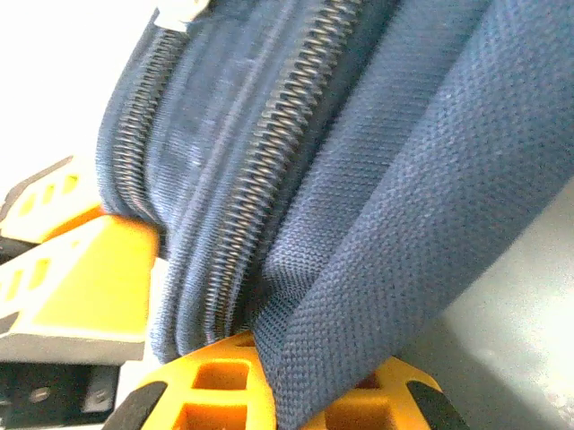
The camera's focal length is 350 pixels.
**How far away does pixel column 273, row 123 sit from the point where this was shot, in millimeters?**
about 65mm

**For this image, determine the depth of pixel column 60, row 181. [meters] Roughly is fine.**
about 0.12m

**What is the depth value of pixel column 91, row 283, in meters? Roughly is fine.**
about 0.09m

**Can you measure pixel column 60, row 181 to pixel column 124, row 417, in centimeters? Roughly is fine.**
about 10cm

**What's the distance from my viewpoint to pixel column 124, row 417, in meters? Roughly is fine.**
about 0.05m

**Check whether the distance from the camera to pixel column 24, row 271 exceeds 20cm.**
no

